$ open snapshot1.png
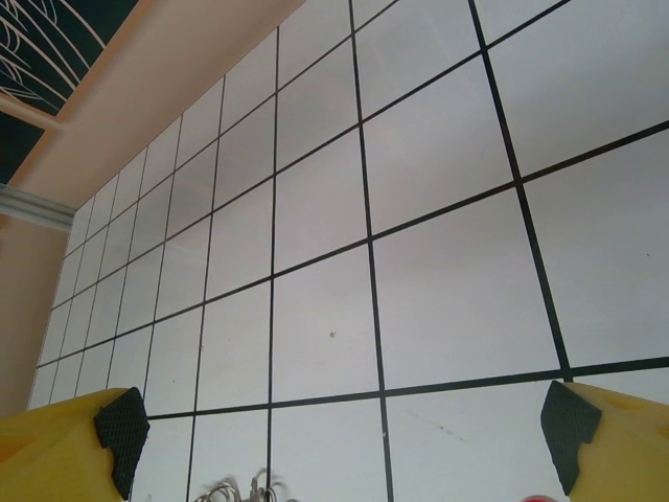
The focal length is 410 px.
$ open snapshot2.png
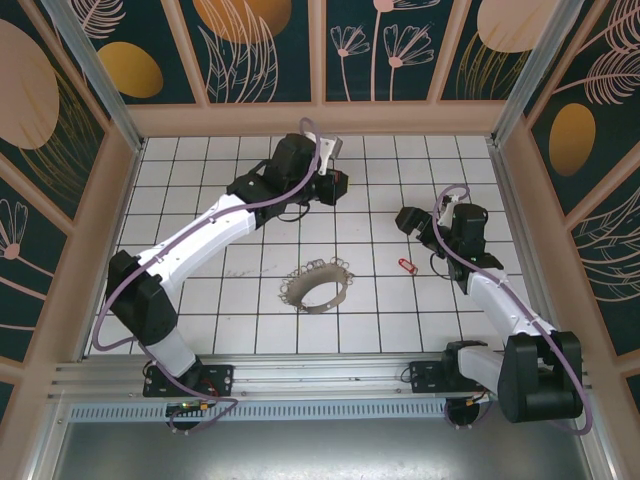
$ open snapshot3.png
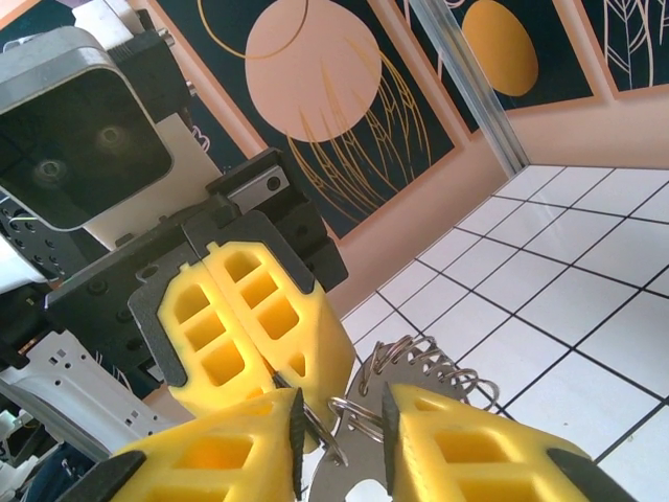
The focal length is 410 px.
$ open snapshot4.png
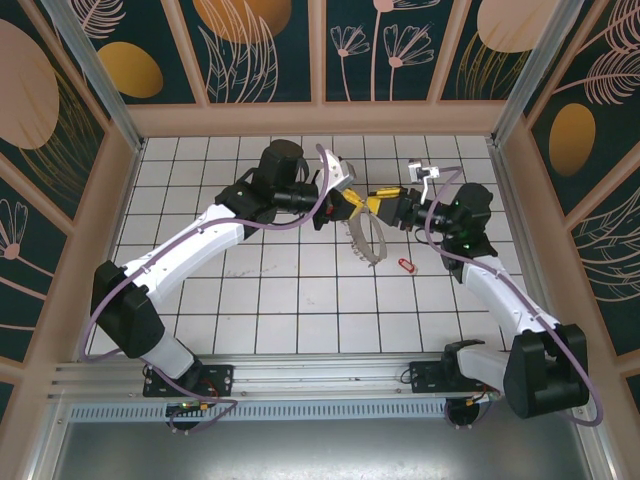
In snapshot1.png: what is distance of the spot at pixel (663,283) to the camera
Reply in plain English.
The spot at pixel (663,283) is at a depth of 6.6 inches.
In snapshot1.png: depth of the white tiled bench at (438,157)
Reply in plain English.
The white tiled bench at (438,157) lies at roughly 10.3 inches from the camera.
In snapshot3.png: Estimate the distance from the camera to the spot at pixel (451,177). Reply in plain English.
Relative to the camera, the spot at pixel (451,177) sits at a depth of 33.9 inches.
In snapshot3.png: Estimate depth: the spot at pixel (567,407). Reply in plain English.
The distance between the lens and the spot at pixel (567,407) is 15.4 inches.
